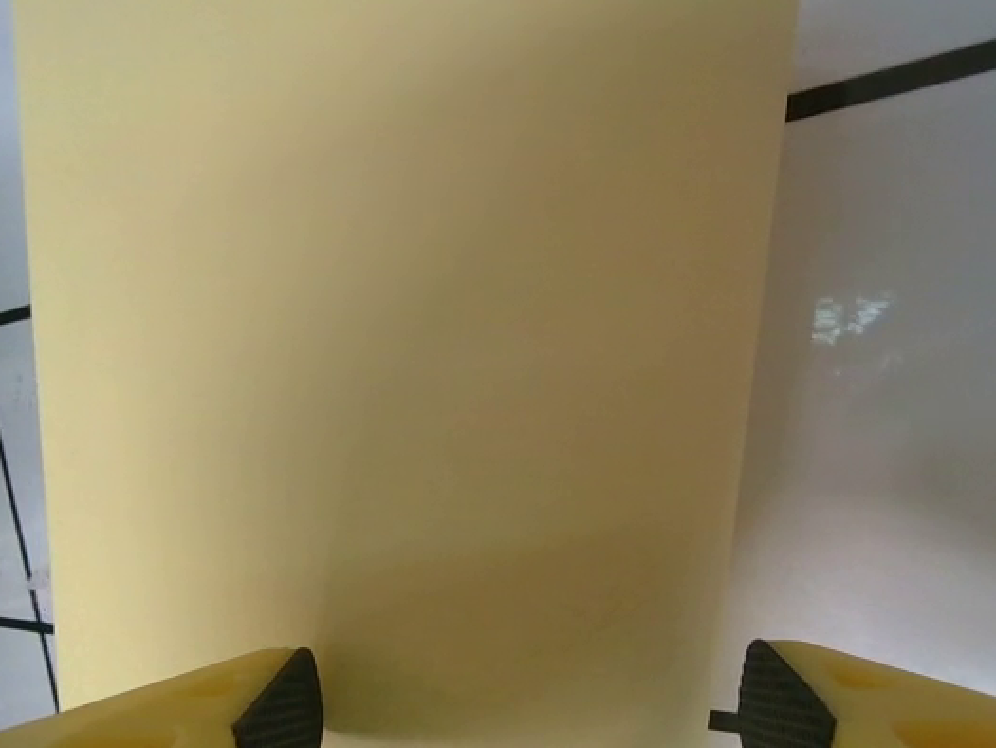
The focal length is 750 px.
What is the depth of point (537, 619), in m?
0.089
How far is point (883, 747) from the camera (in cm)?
6.5
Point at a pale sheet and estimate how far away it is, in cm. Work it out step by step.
Pixel: (401, 323)
Endpoints: (40, 398), (748, 398)
Size in pixels = 748 - 40 = 708 px
Physical size ≈ 8.8 cm
Depth = focal length × physical size / size in pixels = 750 × 8.8 / 708 = 9.3 cm
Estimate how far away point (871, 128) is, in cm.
10.6
